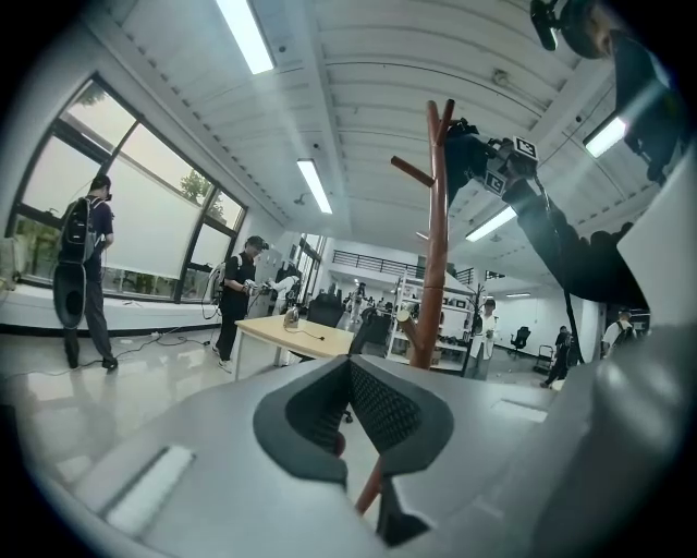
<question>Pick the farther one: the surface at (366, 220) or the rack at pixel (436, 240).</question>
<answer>The surface at (366, 220)</answer>
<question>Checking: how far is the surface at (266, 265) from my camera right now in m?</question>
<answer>3.2 meters</answer>
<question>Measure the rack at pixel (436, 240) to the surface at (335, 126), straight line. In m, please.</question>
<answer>1.8 meters</answer>
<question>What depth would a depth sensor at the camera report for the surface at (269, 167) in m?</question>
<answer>2.1 meters</answer>
